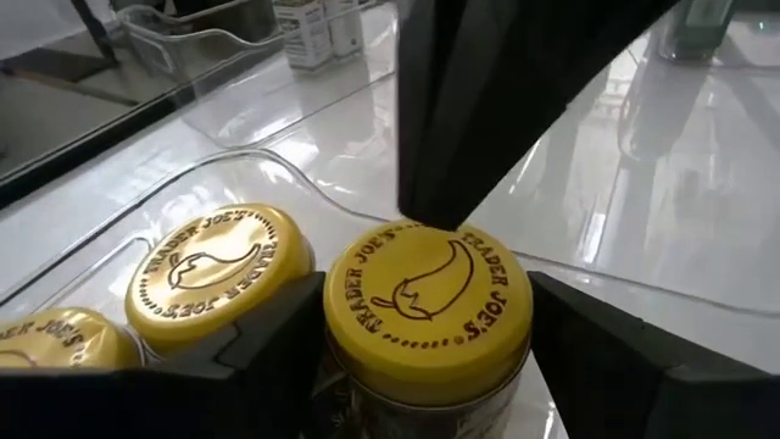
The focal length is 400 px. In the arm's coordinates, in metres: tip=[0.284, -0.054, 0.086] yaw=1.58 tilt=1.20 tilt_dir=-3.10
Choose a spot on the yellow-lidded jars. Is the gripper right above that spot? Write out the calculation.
Yellow-lidded jars: at (427, 306)
Where the gripper would land: (429, 291)
Offset right in the image ≈ -0.001 m
Offset up in the image ≈ -0.015 m
Image right, in the arm's axes = (cos(yaw), sin(yaw)) = (cos(1.58), sin(1.58)) = (-0.009, 1.000)
Image up, in the arm's axes = (-sin(yaw), cos(yaw)) = (-1.000, -0.009)
Move = offset right · image right + offset up · image up = -0.001 · (-0.009, 1.000) + (-0.015) · (-1.000, -0.009) = (0.015, -0.001) m
Goal = tip + move = (0.284, -0.054) + (0.015, -0.001) = (0.299, -0.055) m
Length of the move = √(0.015² + (-0.001)²) = 0.015 m
Lined up (within 0.02 m)? 0.015 < 0.02, so yes
